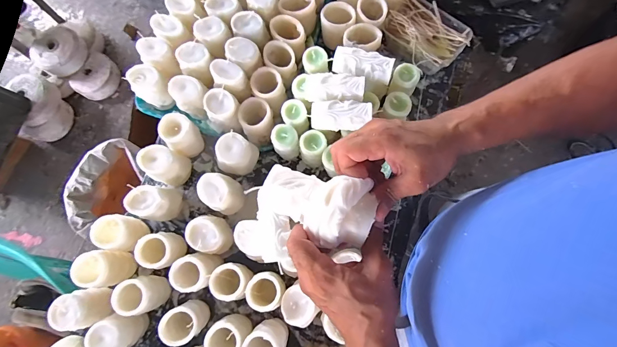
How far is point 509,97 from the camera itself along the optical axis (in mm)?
332

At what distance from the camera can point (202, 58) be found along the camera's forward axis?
656 mm

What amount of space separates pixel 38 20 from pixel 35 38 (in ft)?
1.200

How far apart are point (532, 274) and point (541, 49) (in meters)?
1.622

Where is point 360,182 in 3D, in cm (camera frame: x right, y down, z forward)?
(5.2, 0.9, 32.4)

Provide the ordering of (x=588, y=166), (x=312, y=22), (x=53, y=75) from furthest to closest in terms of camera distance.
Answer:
1. (x=53, y=75)
2. (x=312, y=22)
3. (x=588, y=166)

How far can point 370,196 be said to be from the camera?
0.329 metres

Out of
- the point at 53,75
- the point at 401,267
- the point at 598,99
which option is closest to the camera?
the point at 598,99

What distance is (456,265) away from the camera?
296 mm

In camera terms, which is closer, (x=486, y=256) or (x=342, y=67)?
(x=486, y=256)

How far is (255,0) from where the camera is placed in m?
0.679

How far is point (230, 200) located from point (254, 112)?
18.8 centimetres

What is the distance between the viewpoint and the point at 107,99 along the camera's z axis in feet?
4.935

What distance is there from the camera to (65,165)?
144.5cm

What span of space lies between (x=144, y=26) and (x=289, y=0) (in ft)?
3.925

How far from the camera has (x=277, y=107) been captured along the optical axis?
2.223 feet

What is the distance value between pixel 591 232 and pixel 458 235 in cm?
11.9

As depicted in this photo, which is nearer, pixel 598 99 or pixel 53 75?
pixel 598 99

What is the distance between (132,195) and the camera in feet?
1.911

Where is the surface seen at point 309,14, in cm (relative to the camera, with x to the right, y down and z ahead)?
(0.2, -34.5, 70.1)

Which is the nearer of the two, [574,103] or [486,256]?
[486,256]

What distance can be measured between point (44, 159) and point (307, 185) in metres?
1.640

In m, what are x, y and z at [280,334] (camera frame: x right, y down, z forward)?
(-0.048, 0.279, 0.558)
